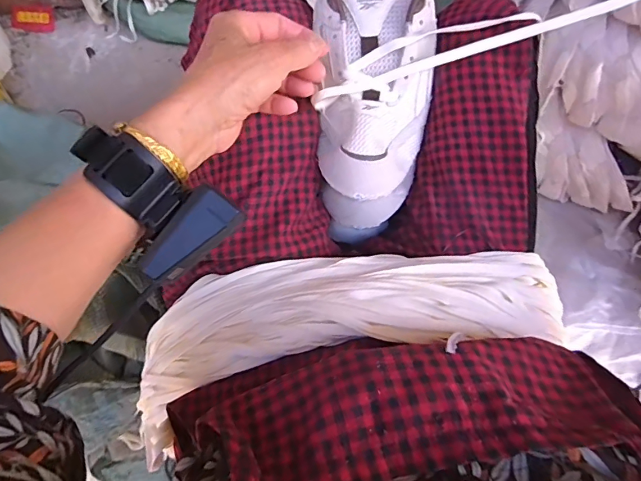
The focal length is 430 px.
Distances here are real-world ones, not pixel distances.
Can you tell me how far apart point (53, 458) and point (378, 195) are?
0.303 meters

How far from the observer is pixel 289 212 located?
1.286 ft

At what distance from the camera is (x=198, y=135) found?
0.878 ft

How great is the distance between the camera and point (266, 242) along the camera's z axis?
380 millimetres

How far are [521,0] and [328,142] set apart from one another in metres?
0.516

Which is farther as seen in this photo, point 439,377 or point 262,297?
point 262,297

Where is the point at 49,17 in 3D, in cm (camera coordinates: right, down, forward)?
(-57.1, -46.9, 88.4)

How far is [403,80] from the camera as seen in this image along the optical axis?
0.384m

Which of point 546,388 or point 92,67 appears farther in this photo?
point 92,67

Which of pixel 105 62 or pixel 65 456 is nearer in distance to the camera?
pixel 65 456

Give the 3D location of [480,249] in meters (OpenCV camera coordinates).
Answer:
(0.143, 0.008, 0.397)

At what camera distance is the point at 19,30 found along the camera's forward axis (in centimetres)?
87.6

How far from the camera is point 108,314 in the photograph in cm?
44.8

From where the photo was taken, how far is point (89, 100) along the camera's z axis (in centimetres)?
86.0

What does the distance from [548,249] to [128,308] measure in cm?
71.9

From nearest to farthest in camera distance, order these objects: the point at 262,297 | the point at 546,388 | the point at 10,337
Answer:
the point at 10,337 < the point at 546,388 < the point at 262,297

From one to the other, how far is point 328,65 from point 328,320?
0.740 feet

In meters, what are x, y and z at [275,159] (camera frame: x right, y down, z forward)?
(-0.041, -0.074, 0.390)

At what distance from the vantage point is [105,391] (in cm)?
48.3

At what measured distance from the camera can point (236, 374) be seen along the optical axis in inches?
12.96

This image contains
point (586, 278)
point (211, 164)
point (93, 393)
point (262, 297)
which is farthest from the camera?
point (586, 278)

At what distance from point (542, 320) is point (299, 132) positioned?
0.266 metres

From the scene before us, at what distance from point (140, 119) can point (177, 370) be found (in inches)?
8.21
